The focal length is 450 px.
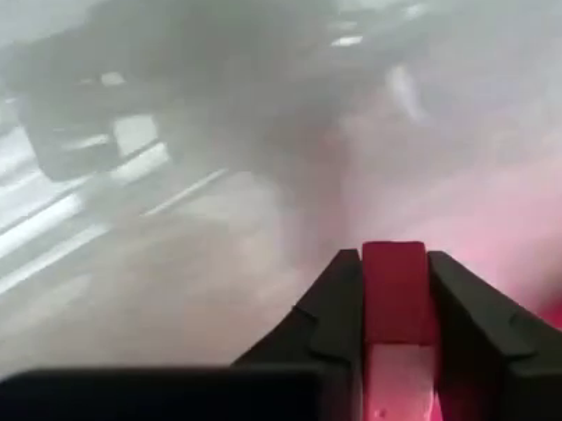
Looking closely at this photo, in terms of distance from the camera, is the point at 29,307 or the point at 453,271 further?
the point at 29,307

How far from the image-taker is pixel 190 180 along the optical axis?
0.423 ft

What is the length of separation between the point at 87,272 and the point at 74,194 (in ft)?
0.081

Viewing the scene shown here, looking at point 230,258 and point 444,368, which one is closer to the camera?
point 444,368

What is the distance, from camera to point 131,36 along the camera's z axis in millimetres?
109

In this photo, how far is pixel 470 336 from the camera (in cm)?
6.7

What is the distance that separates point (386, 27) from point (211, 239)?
78 mm

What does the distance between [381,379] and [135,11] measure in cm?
9.6

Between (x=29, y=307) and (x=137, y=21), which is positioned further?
(x=29, y=307)

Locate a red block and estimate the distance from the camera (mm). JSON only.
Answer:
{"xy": [395, 290], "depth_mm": 87}

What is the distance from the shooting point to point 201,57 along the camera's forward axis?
11.4 cm

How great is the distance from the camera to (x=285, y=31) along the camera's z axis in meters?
0.114

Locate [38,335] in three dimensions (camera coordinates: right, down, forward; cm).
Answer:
(-7.1, 3.7, 14.4)

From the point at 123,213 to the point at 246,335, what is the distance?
0.194 feet

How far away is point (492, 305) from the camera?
0.236 ft

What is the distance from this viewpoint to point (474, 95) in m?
0.131

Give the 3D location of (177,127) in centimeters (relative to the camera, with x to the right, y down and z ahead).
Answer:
(-2.6, -2.2, 12.1)

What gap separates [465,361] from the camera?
0.229 ft
